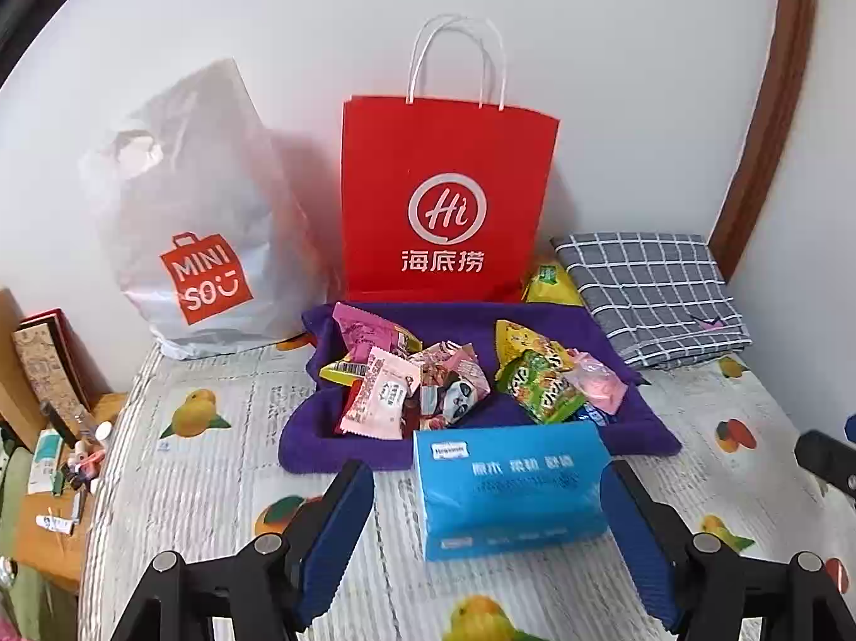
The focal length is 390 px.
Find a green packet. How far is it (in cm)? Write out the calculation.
Position in the image: (541, 389)
Opposite edges: (522, 406), (557, 371)
Size in the image = sqrt((557 - 522)**2 + (406 - 371)**2) = 49 px
True size ~ 4.8 cm
Depth = focal length * true size / size in the image = 390 * 4.8 / 49 = 38.2 cm
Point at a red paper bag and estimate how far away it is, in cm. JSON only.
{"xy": [442, 181], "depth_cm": 36.6}
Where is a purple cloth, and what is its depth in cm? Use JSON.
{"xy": [309, 446], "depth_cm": 29.0}
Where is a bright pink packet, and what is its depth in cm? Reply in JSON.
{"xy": [596, 380], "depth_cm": 39.4}
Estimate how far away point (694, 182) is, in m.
0.568
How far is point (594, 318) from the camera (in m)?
0.491
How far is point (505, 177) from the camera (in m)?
0.379
